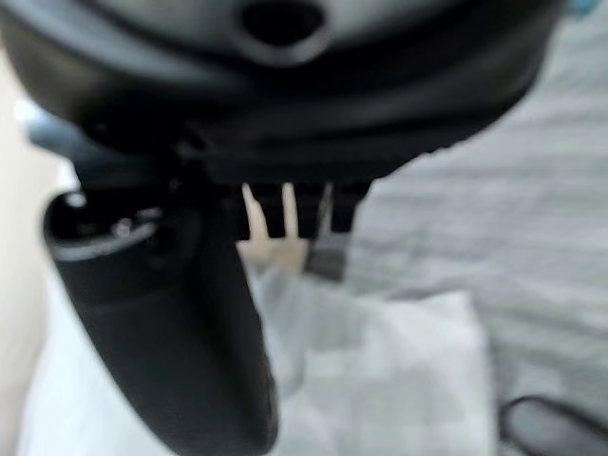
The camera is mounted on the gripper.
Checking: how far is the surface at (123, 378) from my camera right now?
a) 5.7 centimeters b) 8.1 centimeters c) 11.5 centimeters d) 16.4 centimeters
b

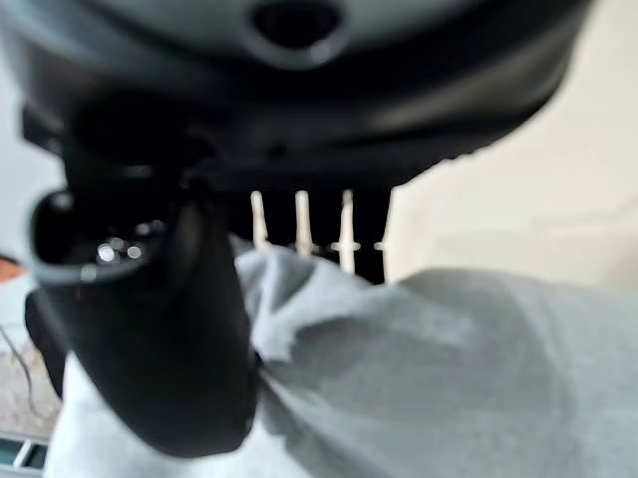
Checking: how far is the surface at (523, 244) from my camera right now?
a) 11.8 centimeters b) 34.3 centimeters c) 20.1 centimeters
b

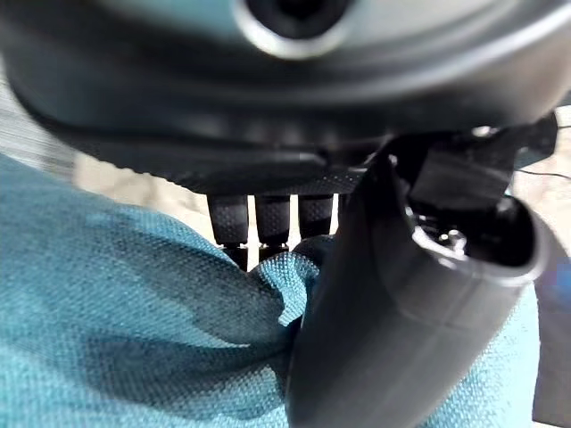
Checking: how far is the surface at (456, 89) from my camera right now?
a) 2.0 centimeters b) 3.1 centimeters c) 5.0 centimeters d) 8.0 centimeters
c

